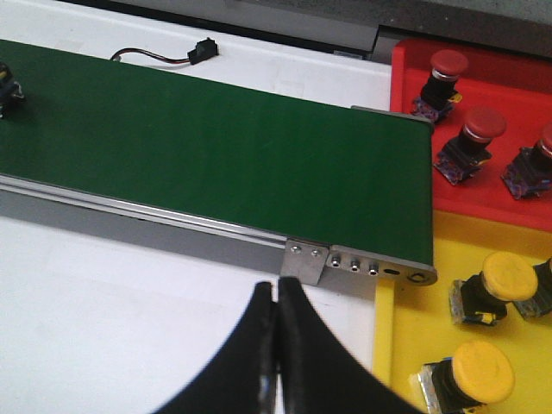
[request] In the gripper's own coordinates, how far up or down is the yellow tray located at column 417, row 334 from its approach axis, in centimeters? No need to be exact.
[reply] Down: 16 cm
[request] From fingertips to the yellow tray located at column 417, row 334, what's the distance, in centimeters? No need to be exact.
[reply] Approx. 27 cm
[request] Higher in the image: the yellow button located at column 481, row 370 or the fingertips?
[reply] The fingertips
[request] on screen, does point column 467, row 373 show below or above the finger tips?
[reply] Below
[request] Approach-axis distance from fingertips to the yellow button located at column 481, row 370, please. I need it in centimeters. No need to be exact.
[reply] Approx. 11 cm
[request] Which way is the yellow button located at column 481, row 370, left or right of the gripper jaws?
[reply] Right
